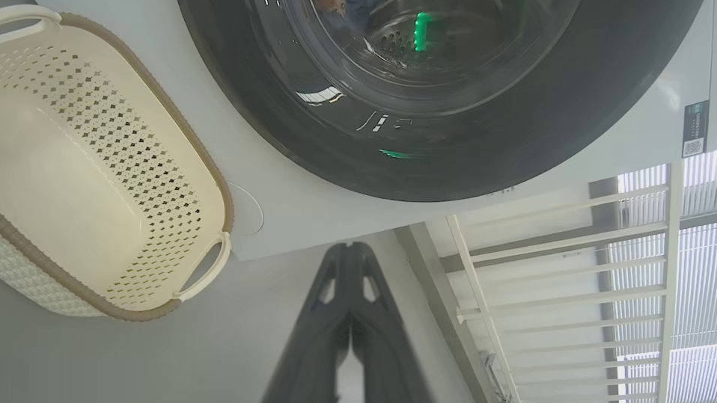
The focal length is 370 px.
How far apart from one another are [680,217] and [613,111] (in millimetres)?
1226

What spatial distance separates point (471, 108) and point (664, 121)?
195 mm

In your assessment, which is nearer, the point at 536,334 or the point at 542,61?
the point at 542,61

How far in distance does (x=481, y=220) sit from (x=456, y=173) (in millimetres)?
1203

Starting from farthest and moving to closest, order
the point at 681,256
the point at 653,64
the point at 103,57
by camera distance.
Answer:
the point at 681,256, the point at 103,57, the point at 653,64

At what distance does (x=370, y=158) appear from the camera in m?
0.414

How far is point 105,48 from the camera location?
38.2 centimetres

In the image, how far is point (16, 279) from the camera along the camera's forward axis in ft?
1.092

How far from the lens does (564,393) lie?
1883 mm

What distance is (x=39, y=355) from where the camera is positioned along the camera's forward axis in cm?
37.1

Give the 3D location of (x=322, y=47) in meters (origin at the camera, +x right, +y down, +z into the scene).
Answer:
(-0.041, -0.174, 0.406)

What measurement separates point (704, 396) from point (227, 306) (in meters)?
2.239

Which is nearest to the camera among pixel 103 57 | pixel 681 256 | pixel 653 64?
pixel 653 64

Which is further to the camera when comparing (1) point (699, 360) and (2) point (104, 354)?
(1) point (699, 360)

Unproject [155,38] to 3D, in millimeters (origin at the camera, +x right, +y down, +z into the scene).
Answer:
(-239, -192, 419)

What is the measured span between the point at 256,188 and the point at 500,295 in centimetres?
146.0

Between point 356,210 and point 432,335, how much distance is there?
4.111 feet

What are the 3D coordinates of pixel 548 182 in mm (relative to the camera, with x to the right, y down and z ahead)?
(230, -23, 437)

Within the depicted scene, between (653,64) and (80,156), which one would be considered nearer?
(653,64)

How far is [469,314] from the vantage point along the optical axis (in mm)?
1774

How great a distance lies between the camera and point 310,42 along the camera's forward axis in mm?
402

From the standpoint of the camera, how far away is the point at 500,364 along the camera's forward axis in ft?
6.144

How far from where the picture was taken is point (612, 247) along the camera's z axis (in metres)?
1.376
